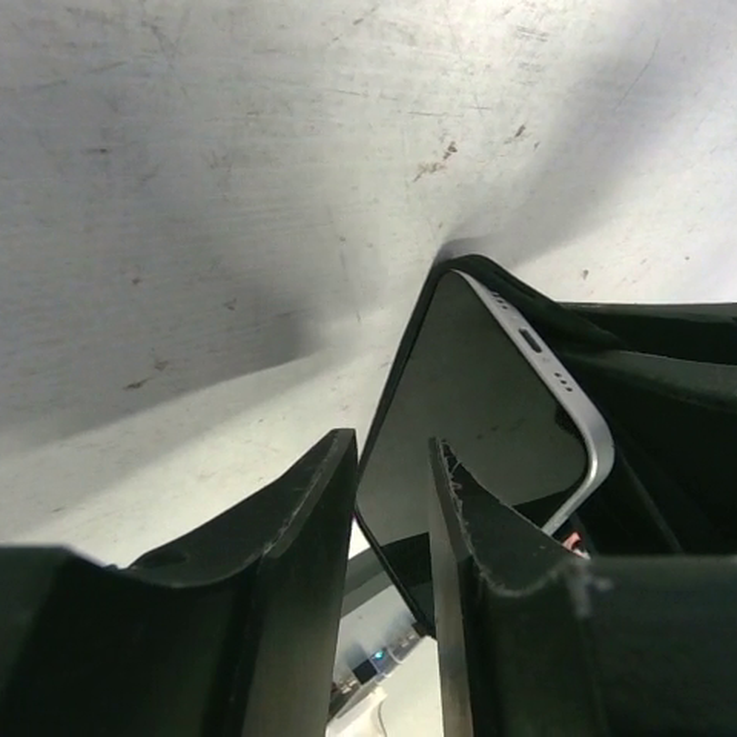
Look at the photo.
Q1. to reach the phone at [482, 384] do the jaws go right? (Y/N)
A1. Y

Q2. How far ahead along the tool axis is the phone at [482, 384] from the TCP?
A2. 0.026m

